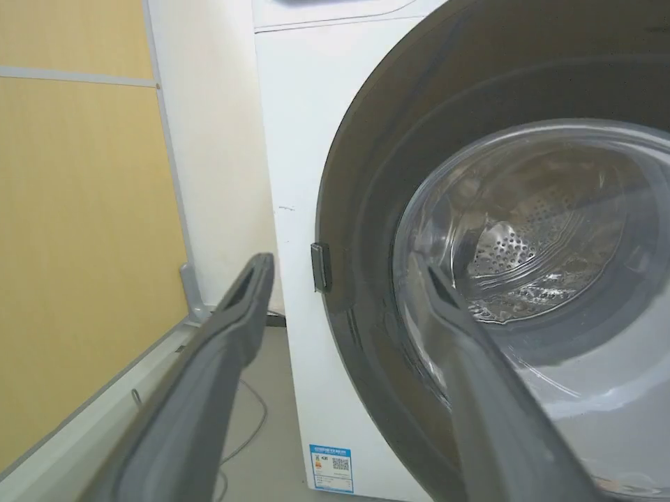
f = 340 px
Depth to the spot at pixel (x=389, y=43), please. Use cm. It's roughly 32.9cm from the lens.
Depth to the spot at pixel (x=185, y=174), please. Use cm. It's roughly 103.0cm from the lens.
Depth to the spot at pixel (x=508, y=191), please. Use cm. It's roughly 39.9cm from the lens.
